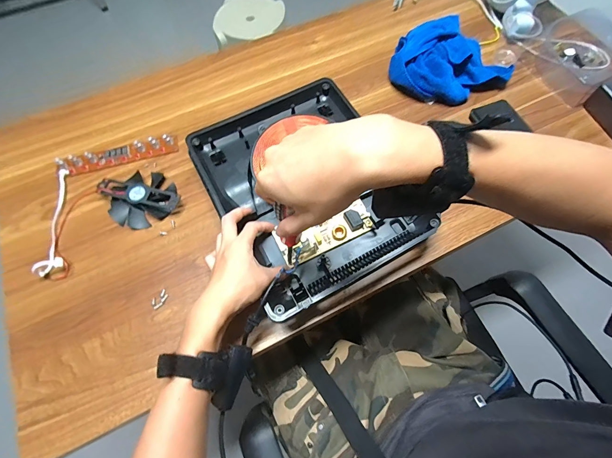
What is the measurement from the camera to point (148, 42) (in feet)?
7.479

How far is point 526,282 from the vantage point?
54.1 cm

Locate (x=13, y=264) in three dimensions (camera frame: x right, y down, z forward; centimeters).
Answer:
(-43.8, 5.4, 51.1)

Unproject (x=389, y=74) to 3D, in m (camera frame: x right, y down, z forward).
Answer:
(0.168, -0.307, 0.622)

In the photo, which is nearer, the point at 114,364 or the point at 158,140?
the point at 114,364

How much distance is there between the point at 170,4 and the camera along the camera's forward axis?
2.219 meters

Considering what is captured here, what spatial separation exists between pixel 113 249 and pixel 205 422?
0.320m

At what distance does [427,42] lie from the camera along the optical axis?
0.579m

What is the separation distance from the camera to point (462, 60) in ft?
1.876

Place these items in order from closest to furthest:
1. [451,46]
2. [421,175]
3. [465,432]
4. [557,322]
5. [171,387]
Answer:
[421,175] < [171,387] < [465,432] < [557,322] < [451,46]

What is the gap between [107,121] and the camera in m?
0.640

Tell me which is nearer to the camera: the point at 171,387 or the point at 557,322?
the point at 171,387

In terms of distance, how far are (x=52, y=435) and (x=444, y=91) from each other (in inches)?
30.80

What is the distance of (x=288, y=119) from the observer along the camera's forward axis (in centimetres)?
51.2

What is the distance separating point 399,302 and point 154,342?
0.442m

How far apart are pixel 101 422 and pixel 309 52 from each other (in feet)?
2.383

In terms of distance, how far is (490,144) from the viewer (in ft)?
0.754

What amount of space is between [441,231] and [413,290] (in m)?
0.183

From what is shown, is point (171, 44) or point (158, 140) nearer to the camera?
point (158, 140)

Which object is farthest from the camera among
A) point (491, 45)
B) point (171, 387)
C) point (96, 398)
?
point (491, 45)

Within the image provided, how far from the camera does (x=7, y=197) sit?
558 mm

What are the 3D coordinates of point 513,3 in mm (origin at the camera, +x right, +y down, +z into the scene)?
(439, -476, 646)

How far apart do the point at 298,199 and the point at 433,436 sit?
0.412m
